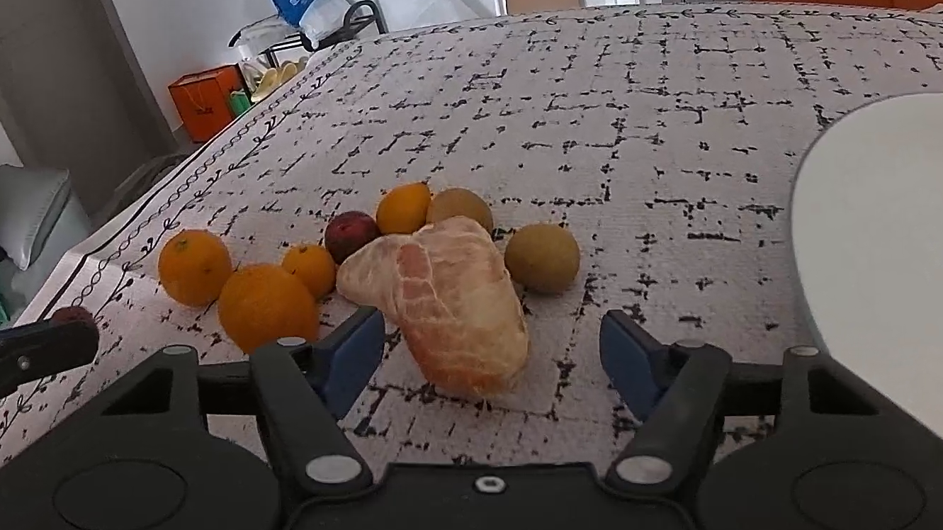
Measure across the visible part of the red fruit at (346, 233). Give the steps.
Actual span ≈ 2.5 cm
Opposite edges: (326, 248), (371, 216)
Span in pixels = √((371 - 326)² + (248 - 216)²) = 55 px
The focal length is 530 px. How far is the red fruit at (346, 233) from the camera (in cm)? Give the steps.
Depth = focal length × actual span / span in pixels = 530 × 2.5 / 55 = 24.1 cm
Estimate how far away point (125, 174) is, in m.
2.248
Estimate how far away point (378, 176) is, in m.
0.282
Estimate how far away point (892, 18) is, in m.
0.324
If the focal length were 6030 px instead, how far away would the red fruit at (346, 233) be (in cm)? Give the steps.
Depth = focal length × actual span / span in pixels = 6030 × 2.5 / 55 = 274.1 cm
